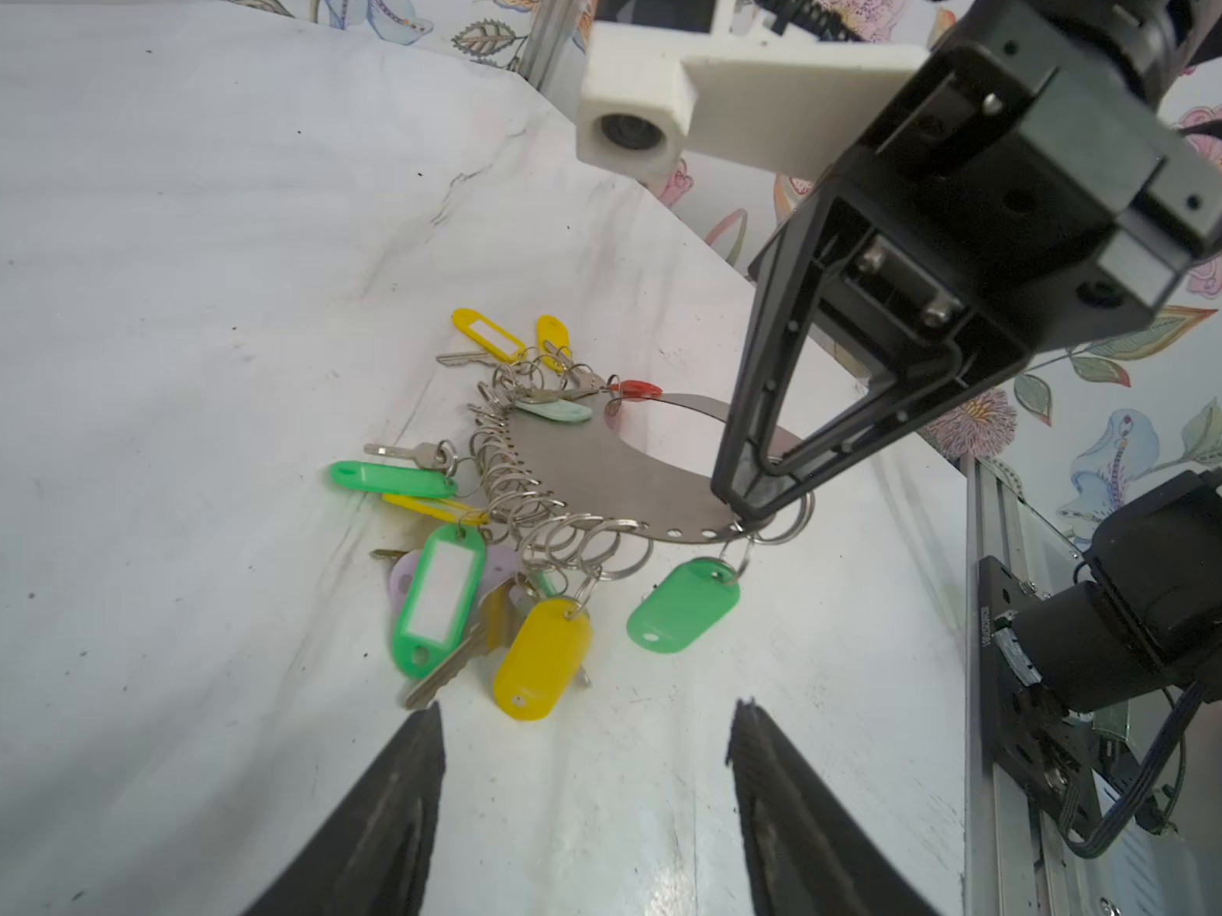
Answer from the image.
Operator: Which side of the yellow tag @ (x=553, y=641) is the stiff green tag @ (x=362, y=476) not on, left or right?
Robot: Right
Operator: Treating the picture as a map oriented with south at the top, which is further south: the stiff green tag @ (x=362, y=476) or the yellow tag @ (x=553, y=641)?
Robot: The stiff green tag
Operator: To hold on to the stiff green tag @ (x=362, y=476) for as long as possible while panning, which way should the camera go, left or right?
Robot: Left
